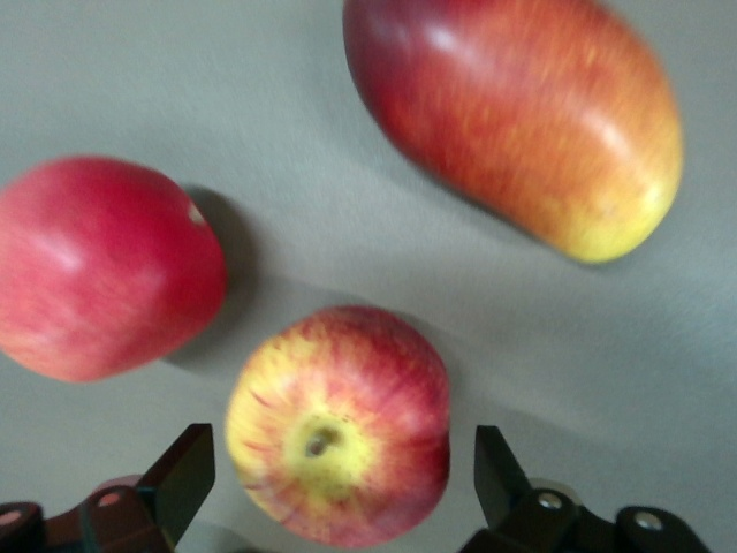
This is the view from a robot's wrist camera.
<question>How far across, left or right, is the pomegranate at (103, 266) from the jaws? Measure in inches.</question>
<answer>left by 2.7 in</answer>
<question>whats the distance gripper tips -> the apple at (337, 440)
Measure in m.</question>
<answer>0.040 m</answer>
